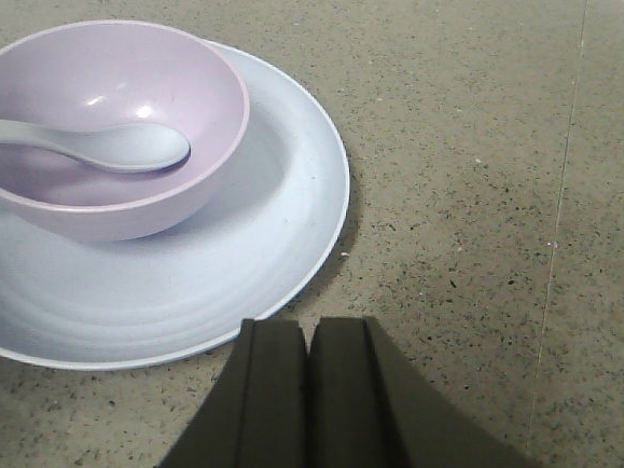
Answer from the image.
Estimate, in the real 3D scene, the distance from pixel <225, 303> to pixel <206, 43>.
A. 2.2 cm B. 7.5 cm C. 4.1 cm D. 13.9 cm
D. 13.9 cm
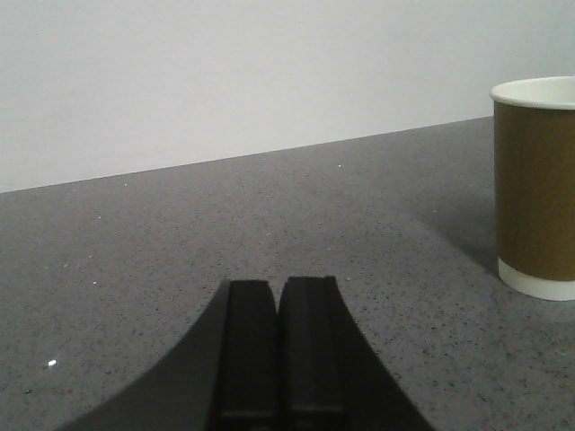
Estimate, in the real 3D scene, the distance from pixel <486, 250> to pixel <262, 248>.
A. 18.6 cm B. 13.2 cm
A. 18.6 cm
